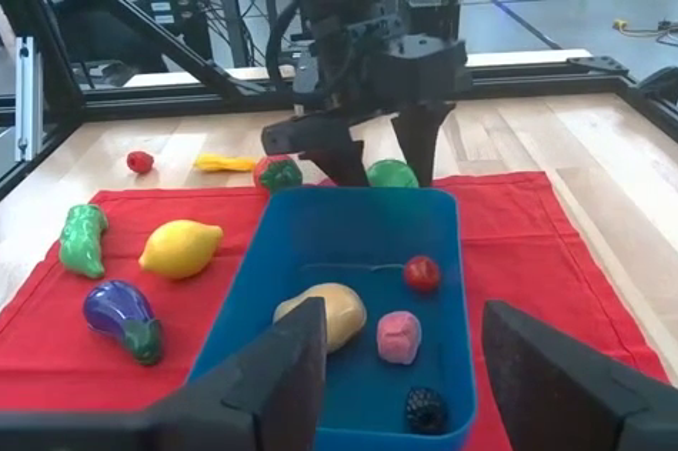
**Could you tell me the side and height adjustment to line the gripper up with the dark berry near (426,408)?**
Right: 24 millimetres, down: 106 millimetres.

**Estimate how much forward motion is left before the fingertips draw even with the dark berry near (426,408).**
103 millimetres.

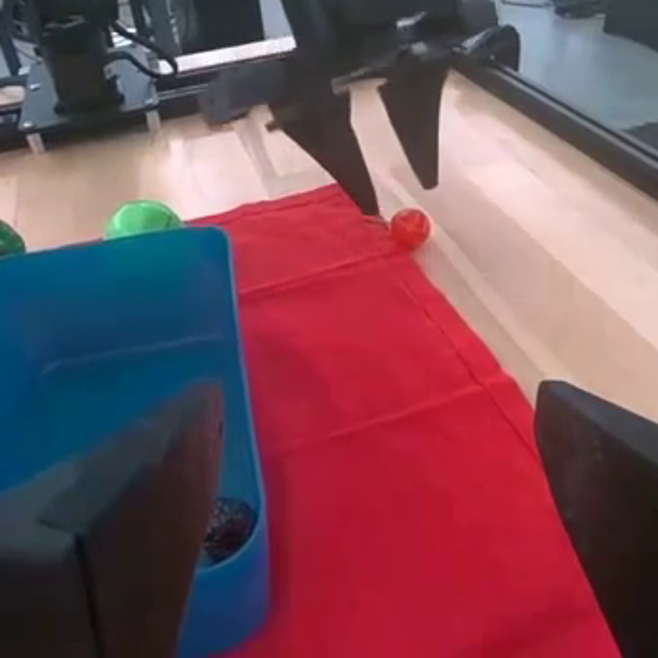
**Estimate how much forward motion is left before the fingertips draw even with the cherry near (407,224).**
290 millimetres.

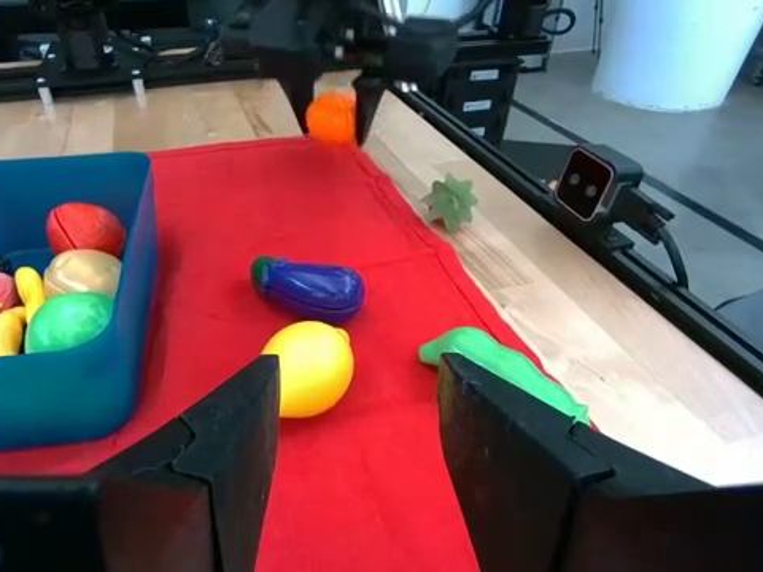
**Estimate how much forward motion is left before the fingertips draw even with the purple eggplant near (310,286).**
178 millimetres.

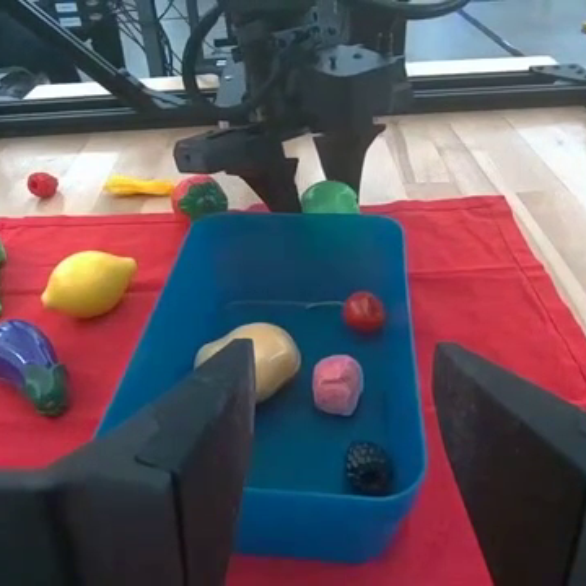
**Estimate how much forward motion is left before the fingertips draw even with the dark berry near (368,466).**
103 millimetres.

